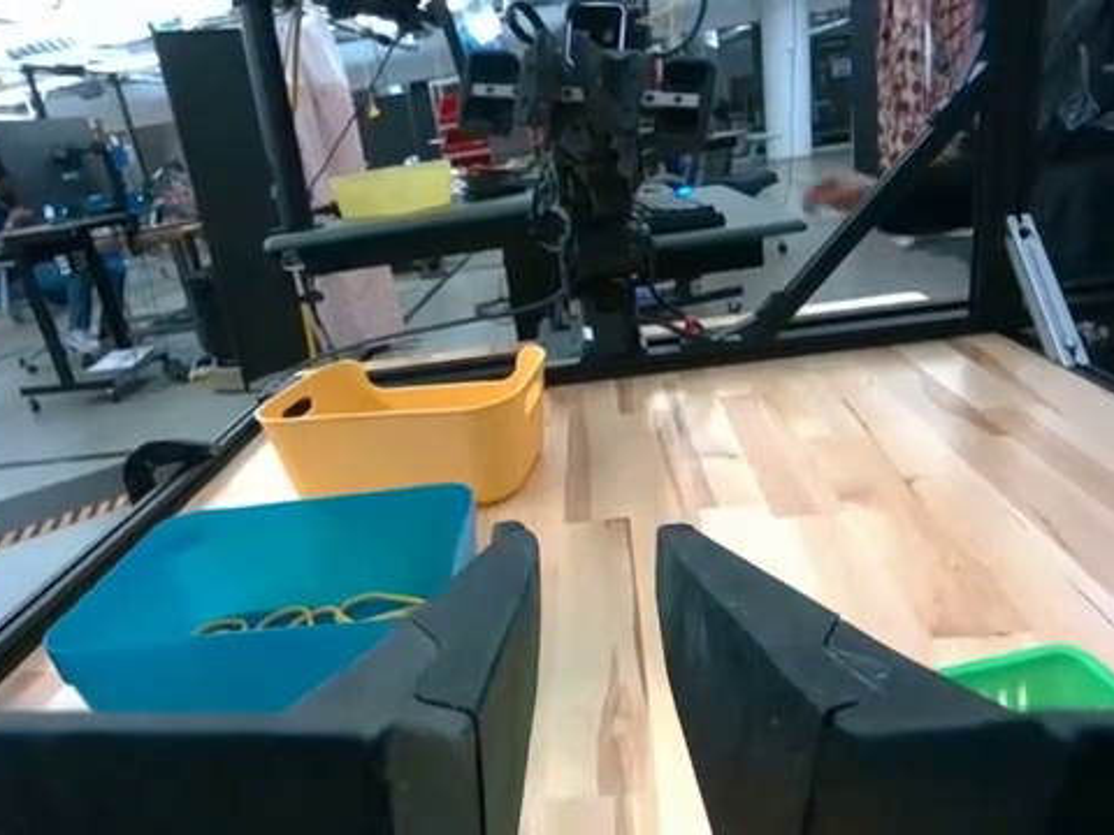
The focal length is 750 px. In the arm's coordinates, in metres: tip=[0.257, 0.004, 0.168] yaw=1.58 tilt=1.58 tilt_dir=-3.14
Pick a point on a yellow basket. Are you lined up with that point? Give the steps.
Yellow basket: at (363, 437)
Spot straight below the gripper: below the picture
Error right in the picture ~ -0.141 m
Error up in the picture ~ 0.385 m
Picture right, in the arm's axes = (cos(yaw), sin(yaw)) = (cos(1.58), sin(1.58)) = (-0.009, 1.000)
Picture up, in the arm's axes = (-sin(yaw), cos(yaw)) = (-1.000, -0.009)
Move = error right * picture right + error up * picture up = -0.141 * (-0.009, 1.000) + 0.385 * (-1.000, -0.009) = (-0.384, -0.144) m
Goal = tip + move = (0.257, 0.004) + (-0.384, -0.144) = (-0.127, -0.140) m
Distance to move = sqrt((-0.384)**2 + (-0.144)**2) = 0.410 m
Lined up (within 0.02 m)? 0.410 >= 0.02, so no
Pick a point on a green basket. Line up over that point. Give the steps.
Green basket: at (1047, 676)
Spot straight below the gripper: below the picture
Error right in the picture ~ 0.144 m
Error up in the picture ~ 0.107 m
Picture right, in the arm's axes = (cos(yaw), sin(yaw)) = (cos(1.58), sin(1.58)) = (-0.009, 1.000)
Picture up, in the arm's axes = (-sin(yaw), cos(yaw)) = (-1.000, -0.009)
Move = error right * picture right + error up * picture up = 0.144 * (-0.009, 1.000) + 0.107 * (-1.000, -0.009) = (-0.108, 0.143) m
Goal = tip + move = (0.257, 0.004) + (-0.108, 0.143) = (0.149, 0.147) m
Distance to move = sqrt((-0.108)**2 + 0.143**2) = 0.179 m
Lined up already (within 0.02 m)? 0.179 >= 0.02, so no
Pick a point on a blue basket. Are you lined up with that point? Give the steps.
Blue basket: at (249, 560)
Spot straight below the gripper: below the picture
Error right in the picture ~ -0.196 m
Error up in the picture ~ 0.289 m
Picture right, in the arm's axes = (cos(yaw), sin(yaw)) = (cos(1.58), sin(1.58)) = (-0.009, 1.000)
Picture up, in the arm's axes = (-sin(yaw), cos(yaw)) = (-1.000, -0.009)
Move = error right * picture right + error up * picture up = -0.196 * (-0.009, 1.000) + 0.289 * (-1.000, -0.009) = (-0.287, -0.199) m
Goal = tip + move = (0.257, 0.004) + (-0.287, -0.199) = (-0.030, -0.195) m
Distance to move = sqrt((-0.287)**2 + (-0.199)**2) = 0.349 m
Lined up (within 0.02 m)? 0.349 >= 0.02, so no
